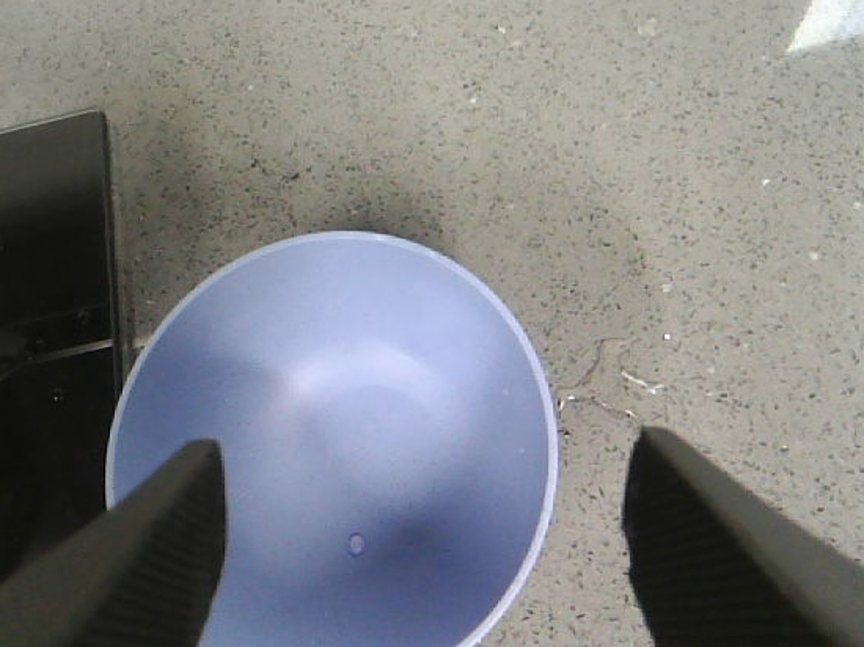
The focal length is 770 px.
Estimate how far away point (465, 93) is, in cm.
37.1
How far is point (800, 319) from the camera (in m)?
0.314
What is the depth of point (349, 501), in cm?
30.8
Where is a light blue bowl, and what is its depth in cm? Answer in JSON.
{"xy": [368, 387], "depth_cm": 32.0}
